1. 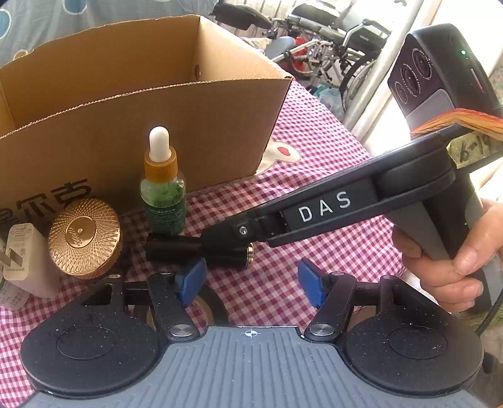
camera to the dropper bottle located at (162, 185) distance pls Around 13.2 centimetres
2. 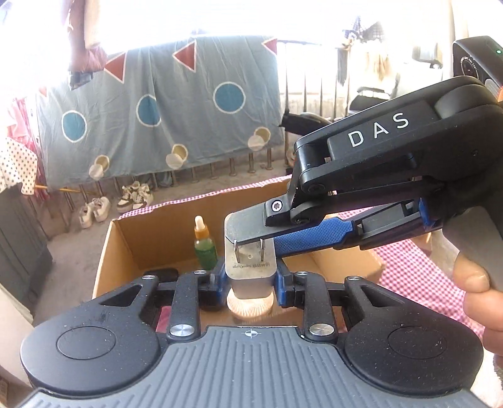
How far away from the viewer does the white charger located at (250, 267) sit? Around 11.4 centimetres
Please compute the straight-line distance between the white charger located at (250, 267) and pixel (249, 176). Around 157.1 centimetres
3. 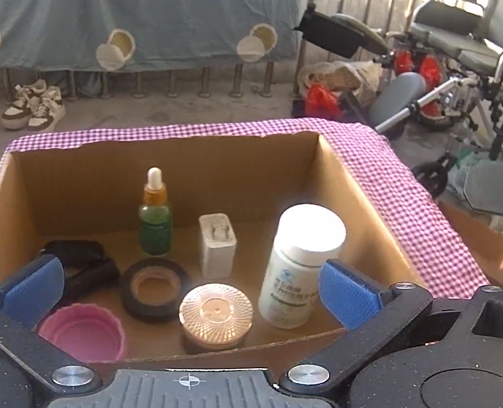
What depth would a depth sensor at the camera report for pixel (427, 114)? Around 164.2 centimetres
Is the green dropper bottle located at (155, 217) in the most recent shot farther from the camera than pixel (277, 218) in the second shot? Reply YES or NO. YES
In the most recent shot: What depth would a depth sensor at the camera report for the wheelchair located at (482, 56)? Around 107.1 centimetres
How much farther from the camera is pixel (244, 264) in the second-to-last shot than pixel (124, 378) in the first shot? 7.9 centimetres
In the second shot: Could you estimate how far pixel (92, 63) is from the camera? Around 74.5 centimetres
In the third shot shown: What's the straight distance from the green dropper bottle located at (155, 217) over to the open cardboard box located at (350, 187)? Around 17.4 centimetres
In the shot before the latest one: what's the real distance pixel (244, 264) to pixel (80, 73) Around 118.0 centimetres
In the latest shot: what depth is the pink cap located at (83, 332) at Around 29.6 centimetres
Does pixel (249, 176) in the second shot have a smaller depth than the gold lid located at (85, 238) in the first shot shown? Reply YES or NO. NO
